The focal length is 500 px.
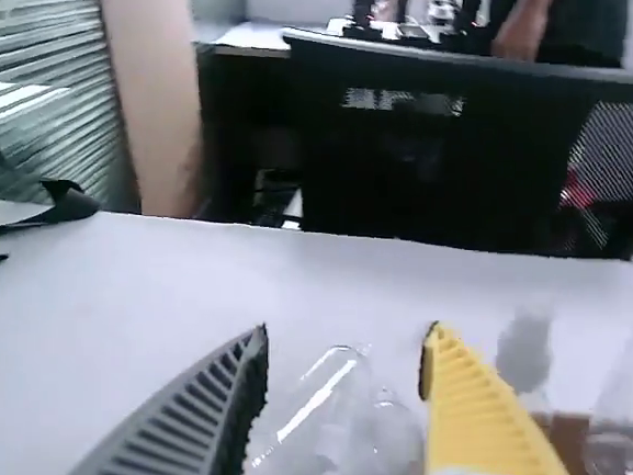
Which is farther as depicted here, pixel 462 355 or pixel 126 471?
pixel 462 355

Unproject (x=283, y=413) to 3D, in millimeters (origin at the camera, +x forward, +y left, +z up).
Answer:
(289, 19, -101)

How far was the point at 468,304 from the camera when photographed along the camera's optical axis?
1.275ft

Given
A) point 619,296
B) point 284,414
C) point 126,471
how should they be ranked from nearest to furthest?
1. point 126,471
2. point 284,414
3. point 619,296

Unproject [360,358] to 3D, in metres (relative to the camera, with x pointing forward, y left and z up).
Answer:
(0.330, -0.029, -0.079)

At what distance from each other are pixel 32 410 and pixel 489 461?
0.859 feet

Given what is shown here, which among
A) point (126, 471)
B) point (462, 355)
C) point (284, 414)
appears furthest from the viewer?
point (284, 414)

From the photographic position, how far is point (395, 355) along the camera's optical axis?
33.7cm

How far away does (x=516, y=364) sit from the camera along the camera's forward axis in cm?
34.9

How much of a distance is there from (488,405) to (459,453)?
14mm

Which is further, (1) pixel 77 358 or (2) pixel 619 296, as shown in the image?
(2) pixel 619 296

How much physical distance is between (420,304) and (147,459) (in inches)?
12.54

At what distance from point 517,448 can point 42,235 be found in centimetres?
37.6

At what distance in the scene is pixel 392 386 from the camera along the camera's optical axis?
0.32 meters

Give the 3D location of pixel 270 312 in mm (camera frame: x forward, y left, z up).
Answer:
(348, 32, -52)

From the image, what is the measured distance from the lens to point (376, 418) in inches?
11.68

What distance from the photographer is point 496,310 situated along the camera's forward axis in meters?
0.39

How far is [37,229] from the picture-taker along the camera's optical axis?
1.233 feet

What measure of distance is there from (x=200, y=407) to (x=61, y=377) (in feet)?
0.77

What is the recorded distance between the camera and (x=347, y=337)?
34.2cm

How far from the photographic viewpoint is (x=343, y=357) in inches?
12.94

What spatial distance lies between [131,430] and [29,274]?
1.003ft
